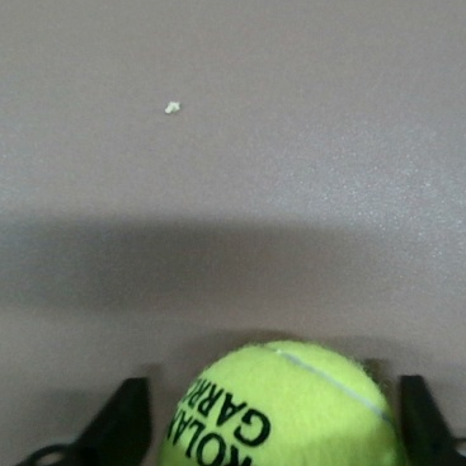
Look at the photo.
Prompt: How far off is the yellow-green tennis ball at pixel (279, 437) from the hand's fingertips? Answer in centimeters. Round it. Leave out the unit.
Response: 6

